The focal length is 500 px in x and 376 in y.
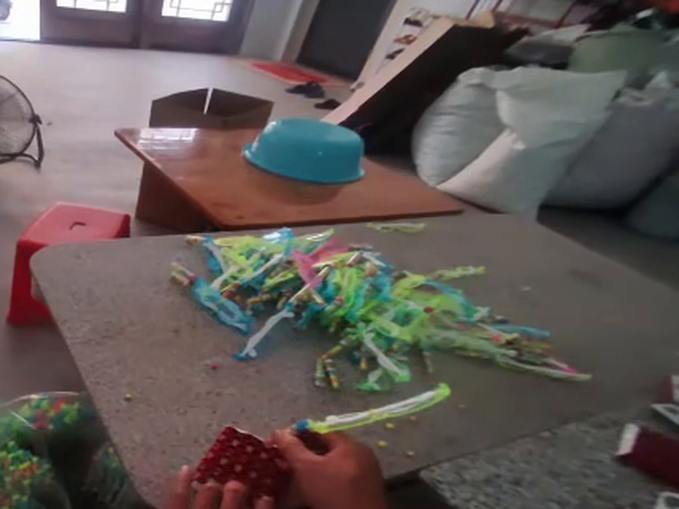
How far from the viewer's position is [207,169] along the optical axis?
1256 mm

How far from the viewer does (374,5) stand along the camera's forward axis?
5608 mm

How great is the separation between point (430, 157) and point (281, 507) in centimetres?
302.2

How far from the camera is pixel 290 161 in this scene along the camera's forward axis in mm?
1424

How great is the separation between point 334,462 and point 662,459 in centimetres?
53.8

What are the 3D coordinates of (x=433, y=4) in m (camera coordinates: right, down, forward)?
(0.823, -3.576, 7.012)

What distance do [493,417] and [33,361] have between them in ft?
3.153

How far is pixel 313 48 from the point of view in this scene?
6.206 metres

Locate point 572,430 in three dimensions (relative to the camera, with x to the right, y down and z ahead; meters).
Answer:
(0.295, 0.316, 0.784)

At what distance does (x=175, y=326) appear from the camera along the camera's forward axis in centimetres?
67.1

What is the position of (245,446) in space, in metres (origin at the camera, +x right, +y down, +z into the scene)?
(-0.092, 0.276, 0.519)

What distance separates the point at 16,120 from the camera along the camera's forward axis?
189.2cm

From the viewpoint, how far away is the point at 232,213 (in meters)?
1.074

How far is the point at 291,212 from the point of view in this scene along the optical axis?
1210 millimetres

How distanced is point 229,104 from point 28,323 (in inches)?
50.36

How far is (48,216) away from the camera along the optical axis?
117.6cm
